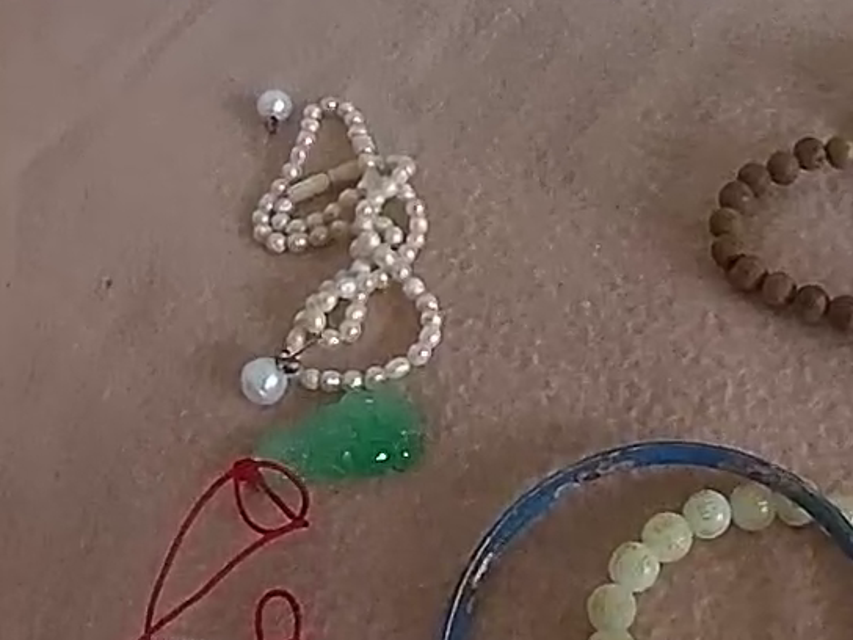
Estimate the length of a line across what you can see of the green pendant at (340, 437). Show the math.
True span ≈ 3.1 cm
Edge pixels: (259, 451), (424, 423)
Span in the image = √((424 − 259)² + (451 − 423)²) = 167 px
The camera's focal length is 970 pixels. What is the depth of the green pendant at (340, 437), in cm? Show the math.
Distance = focal length × true span / span in the image = 970 × 3.1 / 167 = 18.0 cm
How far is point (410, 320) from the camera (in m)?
0.18
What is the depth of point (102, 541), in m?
0.17
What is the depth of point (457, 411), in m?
0.17
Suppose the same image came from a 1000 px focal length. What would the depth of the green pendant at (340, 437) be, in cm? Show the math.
Distance = focal length × true span / span in the image = 1000 × 3.1 / 167 = 18.6 cm
